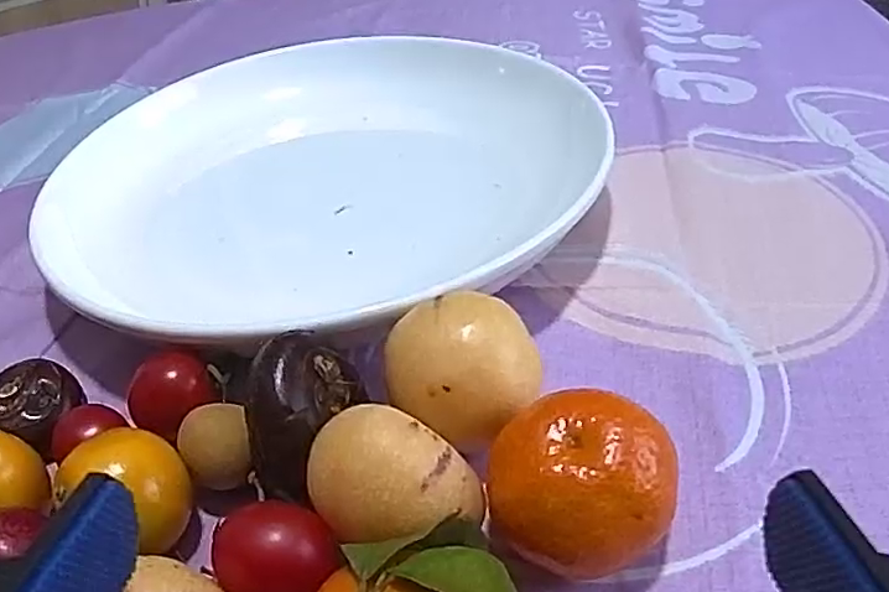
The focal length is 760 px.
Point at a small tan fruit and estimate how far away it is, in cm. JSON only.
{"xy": [216, 427], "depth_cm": 20.6}
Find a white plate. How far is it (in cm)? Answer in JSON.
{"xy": [333, 182], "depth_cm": 35.1}
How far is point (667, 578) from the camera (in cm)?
18.4
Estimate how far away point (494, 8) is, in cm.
58.9
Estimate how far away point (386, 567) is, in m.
0.149
